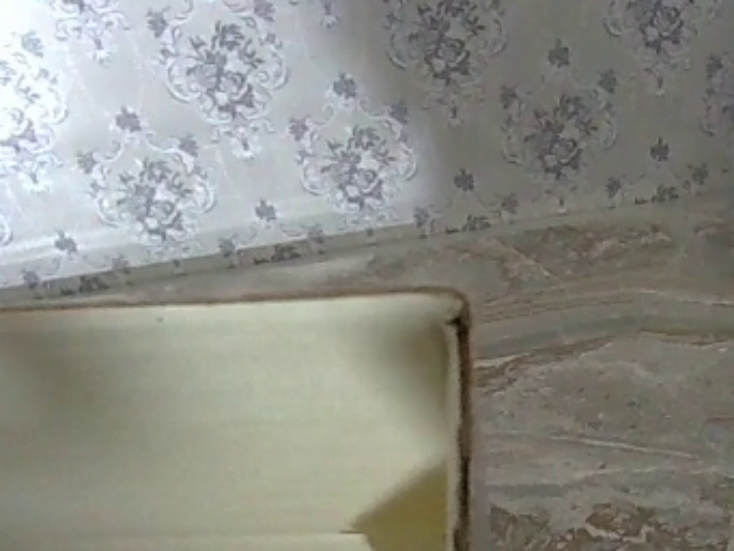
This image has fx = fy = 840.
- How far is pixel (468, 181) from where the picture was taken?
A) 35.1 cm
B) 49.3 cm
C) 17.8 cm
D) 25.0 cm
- B) 49.3 cm
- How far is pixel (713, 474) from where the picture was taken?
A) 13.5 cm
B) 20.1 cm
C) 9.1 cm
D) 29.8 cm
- D) 29.8 cm
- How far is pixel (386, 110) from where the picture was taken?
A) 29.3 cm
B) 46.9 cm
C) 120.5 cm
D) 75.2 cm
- B) 46.9 cm
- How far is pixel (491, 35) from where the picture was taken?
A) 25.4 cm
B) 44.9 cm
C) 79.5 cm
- B) 44.9 cm
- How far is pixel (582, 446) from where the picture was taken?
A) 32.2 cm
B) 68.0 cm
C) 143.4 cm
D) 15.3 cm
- A) 32.2 cm
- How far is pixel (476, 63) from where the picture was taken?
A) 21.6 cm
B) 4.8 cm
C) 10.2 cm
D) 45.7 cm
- D) 45.7 cm
